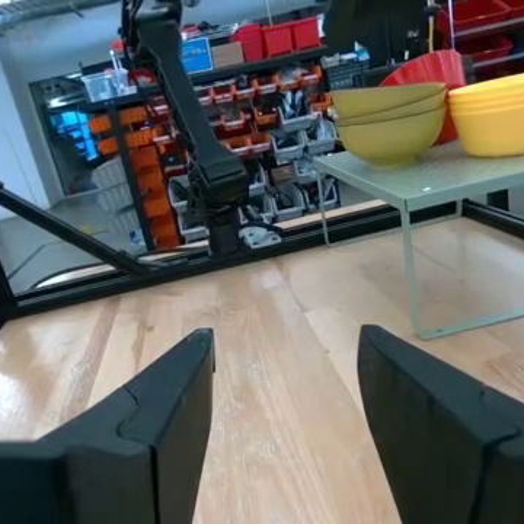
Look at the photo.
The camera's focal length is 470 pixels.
How much distance separates the camera from the plain yellow bowl at (387, 143)?

478 mm.

Measure the plain yellow bowl at (387, 143) for me, longest side.

93 mm.

